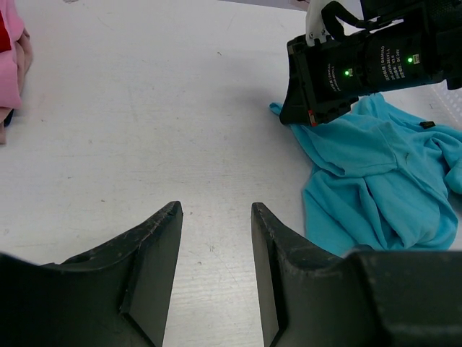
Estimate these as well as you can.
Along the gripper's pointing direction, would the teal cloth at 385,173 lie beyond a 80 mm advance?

yes

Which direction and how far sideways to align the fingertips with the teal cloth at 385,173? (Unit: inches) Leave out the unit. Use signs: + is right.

+7.8

